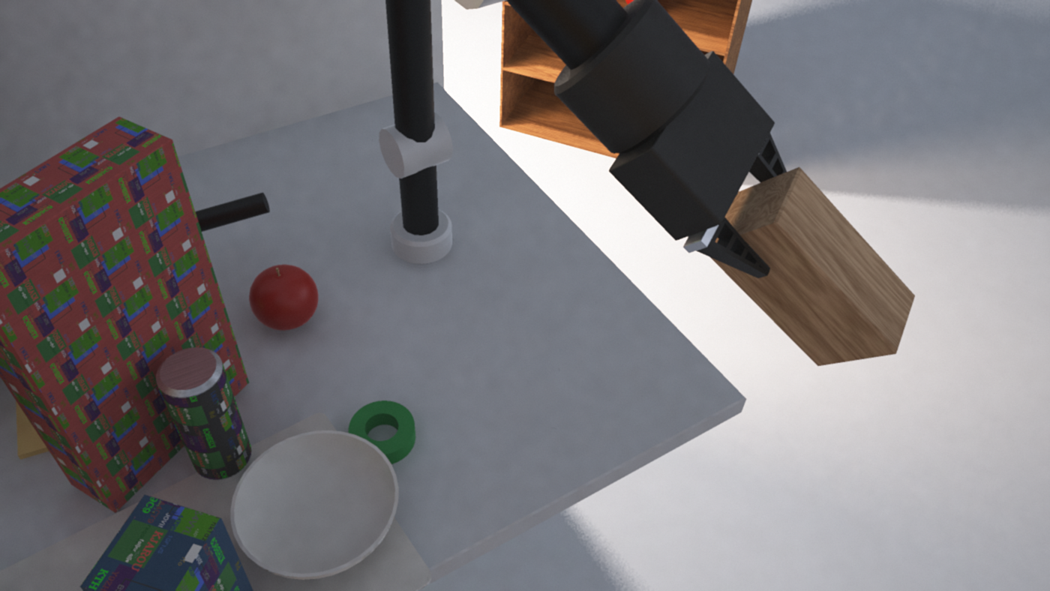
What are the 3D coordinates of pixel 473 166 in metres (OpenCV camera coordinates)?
(-0.069, -0.173, 1.119)

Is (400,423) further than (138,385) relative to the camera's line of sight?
Yes

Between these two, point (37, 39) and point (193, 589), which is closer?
point (193, 589)

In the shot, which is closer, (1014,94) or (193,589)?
(193,589)

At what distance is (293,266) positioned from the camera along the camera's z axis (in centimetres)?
88.9

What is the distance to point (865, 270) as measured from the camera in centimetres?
49.0

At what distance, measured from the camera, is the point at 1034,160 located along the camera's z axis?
7.642 ft

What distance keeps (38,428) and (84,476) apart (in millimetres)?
57

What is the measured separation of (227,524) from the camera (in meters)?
0.741

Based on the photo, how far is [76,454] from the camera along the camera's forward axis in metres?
0.681

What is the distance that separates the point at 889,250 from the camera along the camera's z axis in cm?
204.1

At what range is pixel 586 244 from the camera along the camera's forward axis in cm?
102.2

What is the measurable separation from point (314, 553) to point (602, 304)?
0.414 meters

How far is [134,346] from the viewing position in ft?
2.245

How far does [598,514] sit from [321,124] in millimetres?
834

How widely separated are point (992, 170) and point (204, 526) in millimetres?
2329

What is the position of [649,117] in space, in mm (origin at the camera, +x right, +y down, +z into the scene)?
(65, -93, 435)
